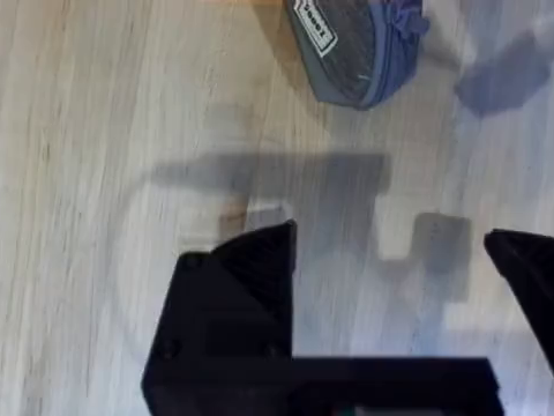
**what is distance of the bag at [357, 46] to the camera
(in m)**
0.248 metres

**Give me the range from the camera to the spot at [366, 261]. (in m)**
0.307 metres

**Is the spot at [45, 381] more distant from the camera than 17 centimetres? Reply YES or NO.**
YES

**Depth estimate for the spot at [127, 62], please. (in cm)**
30.7 centimetres

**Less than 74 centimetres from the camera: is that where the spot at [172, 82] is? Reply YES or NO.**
YES

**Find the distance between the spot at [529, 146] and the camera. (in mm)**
306 millimetres

